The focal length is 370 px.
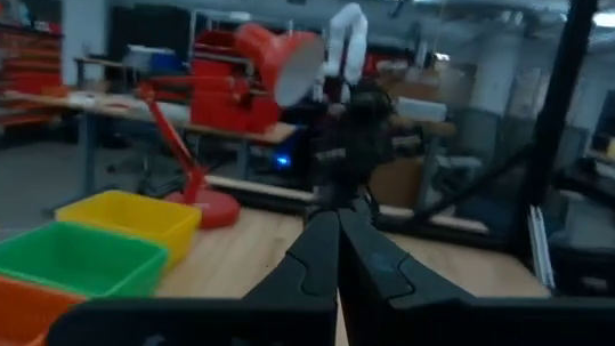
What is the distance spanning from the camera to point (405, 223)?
78.6 cm

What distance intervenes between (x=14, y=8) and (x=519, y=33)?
519.5 cm

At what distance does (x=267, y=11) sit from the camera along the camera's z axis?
4.267m

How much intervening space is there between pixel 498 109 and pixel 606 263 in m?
3.186

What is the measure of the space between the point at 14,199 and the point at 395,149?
306.2 centimetres

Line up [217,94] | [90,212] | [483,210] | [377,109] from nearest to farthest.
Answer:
[90,212], [377,109], [217,94], [483,210]

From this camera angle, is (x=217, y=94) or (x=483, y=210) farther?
(x=483, y=210)

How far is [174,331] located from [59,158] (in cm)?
447.6

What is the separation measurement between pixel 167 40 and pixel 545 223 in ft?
14.833

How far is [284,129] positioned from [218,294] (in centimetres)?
215.8

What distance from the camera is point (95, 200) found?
0.530m

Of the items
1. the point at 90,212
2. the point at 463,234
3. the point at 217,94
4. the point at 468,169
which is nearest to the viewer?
the point at 90,212

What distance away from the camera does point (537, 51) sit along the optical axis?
12.409 ft

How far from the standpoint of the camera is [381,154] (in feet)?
1.834

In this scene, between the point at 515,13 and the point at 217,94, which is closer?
the point at 217,94

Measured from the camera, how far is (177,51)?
171.19 inches

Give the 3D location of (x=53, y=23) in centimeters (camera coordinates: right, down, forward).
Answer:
(-280.9, -165.0, 400.2)

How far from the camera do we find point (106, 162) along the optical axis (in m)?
3.608

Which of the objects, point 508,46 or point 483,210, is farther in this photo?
point 508,46

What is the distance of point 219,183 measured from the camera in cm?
87.1

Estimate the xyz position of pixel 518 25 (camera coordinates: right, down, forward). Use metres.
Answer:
(2.178, -1.519, 3.750)

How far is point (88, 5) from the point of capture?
13.871ft

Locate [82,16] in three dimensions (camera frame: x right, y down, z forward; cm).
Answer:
(-259.8, -180.7, 419.3)
